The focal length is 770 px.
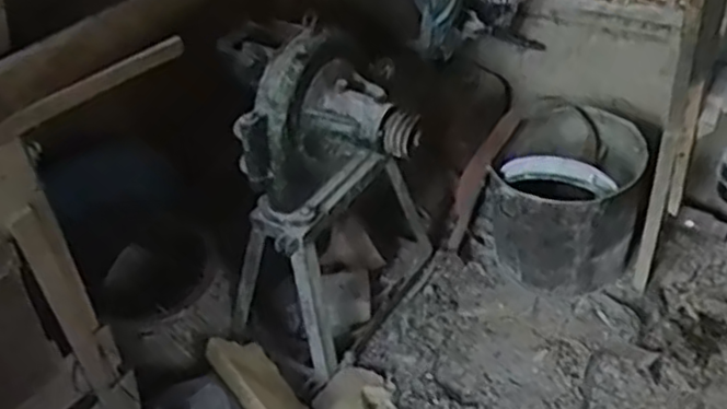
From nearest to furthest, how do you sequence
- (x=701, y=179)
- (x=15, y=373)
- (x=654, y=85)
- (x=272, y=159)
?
1. (x=15, y=373)
2. (x=272, y=159)
3. (x=654, y=85)
4. (x=701, y=179)

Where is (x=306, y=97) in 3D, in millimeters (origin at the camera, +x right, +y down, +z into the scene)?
(-109, -202, 1456)

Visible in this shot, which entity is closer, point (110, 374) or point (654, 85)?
point (110, 374)

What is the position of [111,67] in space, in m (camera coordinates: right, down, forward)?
(-0.402, -0.219, 1.227)

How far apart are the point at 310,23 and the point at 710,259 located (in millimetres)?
1185

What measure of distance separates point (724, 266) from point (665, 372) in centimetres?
39.8

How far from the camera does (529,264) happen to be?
6.079 feet

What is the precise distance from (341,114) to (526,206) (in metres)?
0.501

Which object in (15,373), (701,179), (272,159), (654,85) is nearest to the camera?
(15,373)

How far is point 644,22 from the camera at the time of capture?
1.905m

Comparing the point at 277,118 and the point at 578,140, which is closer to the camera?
the point at 277,118

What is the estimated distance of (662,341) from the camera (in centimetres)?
177.6

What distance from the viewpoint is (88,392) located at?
1497 mm

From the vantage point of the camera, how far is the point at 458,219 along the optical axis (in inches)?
80.78

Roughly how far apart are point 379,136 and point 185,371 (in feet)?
2.346

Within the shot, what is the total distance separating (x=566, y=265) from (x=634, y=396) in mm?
329

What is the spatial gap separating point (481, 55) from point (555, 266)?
0.603 m

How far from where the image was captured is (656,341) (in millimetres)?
1774

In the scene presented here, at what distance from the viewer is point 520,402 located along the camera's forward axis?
5.512ft

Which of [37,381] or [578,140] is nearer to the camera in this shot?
[37,381]

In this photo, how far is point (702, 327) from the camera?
1829 millimetres

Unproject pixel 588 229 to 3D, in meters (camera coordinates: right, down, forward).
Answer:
(0.507, 0.056, 1.735)

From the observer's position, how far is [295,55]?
1.458 metres
